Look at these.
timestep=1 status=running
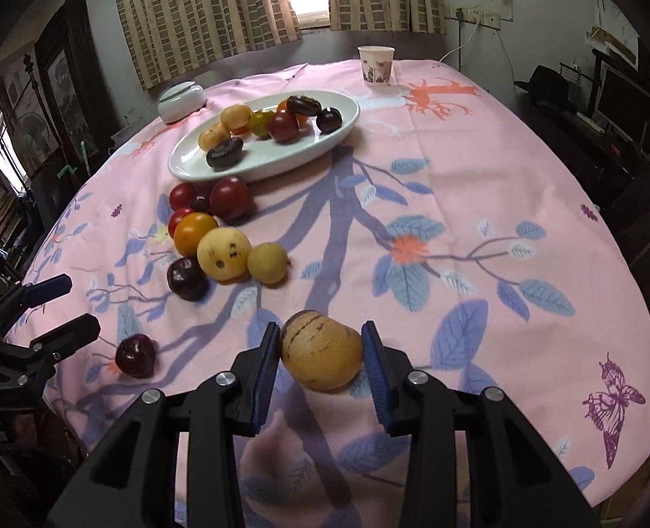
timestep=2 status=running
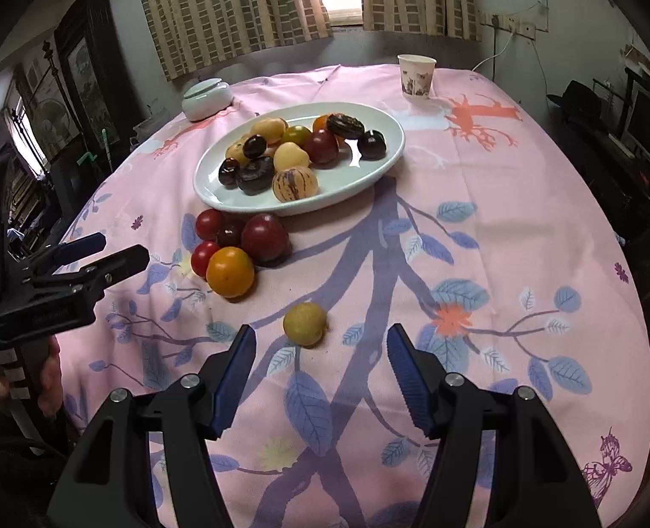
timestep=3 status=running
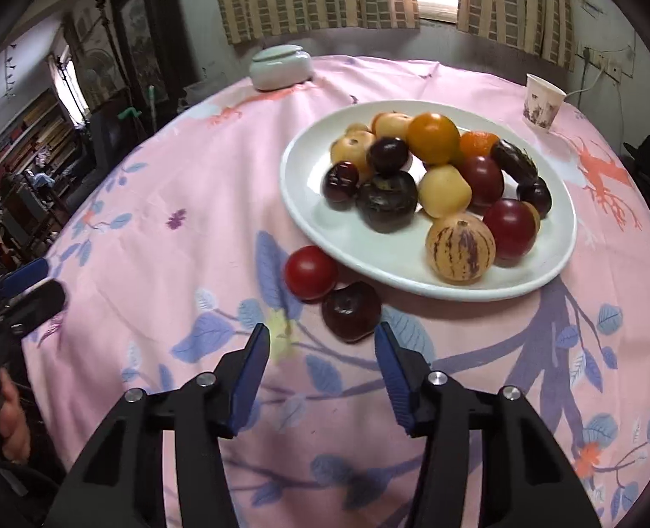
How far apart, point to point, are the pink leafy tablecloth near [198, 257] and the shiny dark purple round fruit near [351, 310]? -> 5.3 in
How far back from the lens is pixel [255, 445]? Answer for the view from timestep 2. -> 5.1 in
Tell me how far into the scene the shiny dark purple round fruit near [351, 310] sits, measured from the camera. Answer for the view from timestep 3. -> 5.2 in
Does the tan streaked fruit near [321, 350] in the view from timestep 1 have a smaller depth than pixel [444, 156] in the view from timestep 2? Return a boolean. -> True
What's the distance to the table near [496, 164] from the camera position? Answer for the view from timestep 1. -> 8.3 in
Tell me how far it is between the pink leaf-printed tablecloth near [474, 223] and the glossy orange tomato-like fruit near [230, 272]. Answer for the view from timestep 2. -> 8.1 in
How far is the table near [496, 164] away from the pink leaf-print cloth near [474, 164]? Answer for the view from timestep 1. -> 1.0 in
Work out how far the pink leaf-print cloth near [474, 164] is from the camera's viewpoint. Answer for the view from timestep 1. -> 8.5 in
